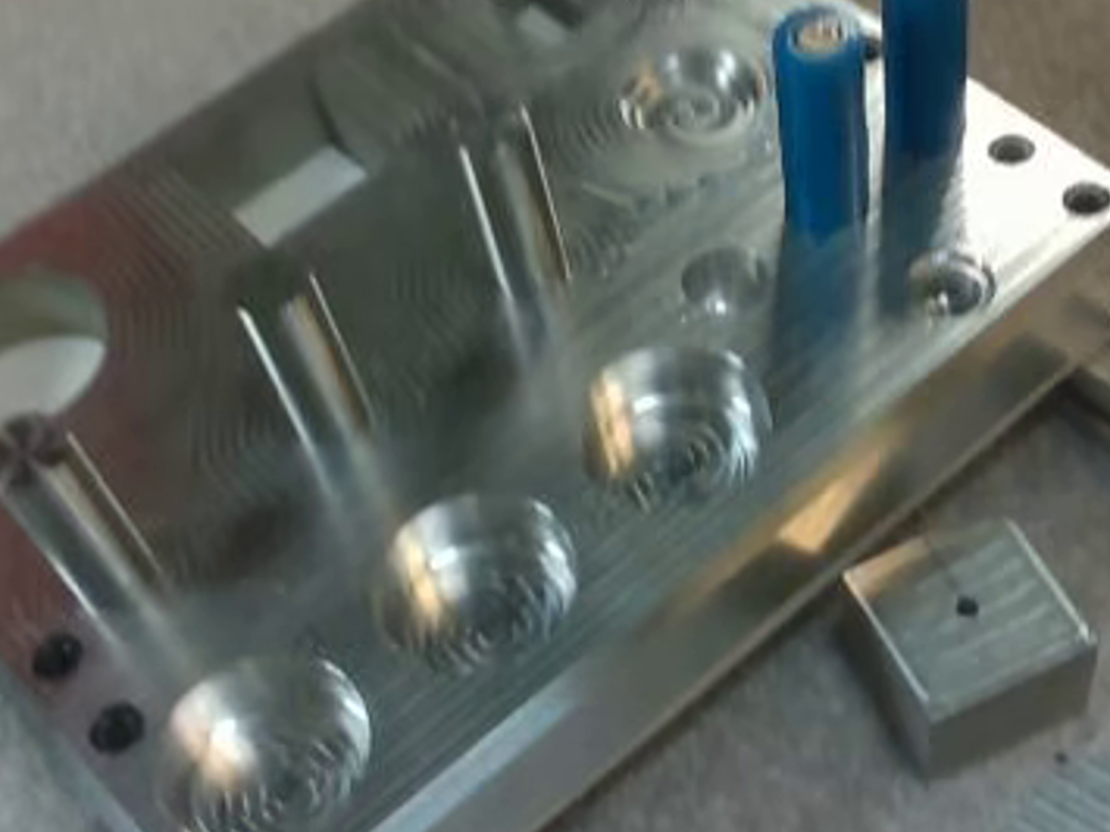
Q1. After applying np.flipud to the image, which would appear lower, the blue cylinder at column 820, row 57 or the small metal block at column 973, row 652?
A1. The blue cylinder.

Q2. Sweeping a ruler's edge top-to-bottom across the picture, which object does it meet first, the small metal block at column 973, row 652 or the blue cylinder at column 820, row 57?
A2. The blue cylinder.

